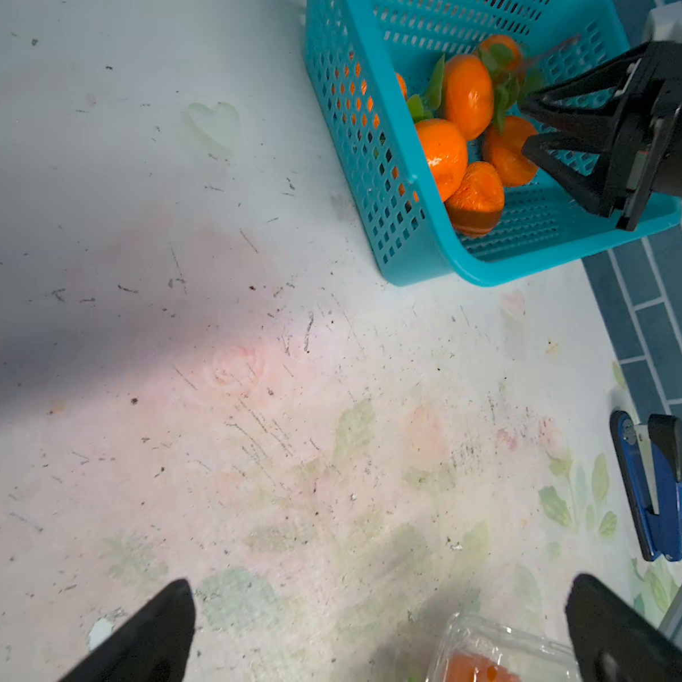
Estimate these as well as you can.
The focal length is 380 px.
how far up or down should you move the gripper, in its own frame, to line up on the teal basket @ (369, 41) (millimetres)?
140 millimetres up
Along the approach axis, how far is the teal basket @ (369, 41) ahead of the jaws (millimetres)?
194 millimetres
